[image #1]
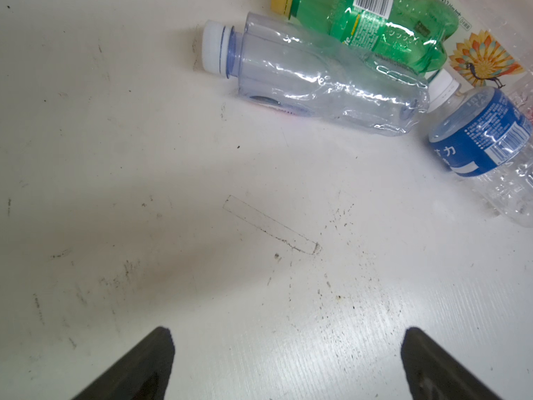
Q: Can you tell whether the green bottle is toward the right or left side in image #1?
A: Right
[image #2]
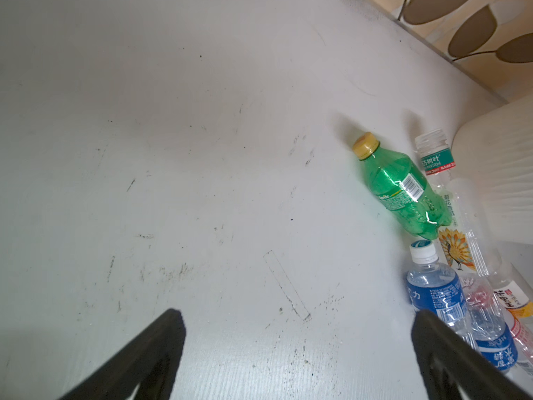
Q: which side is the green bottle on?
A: Right
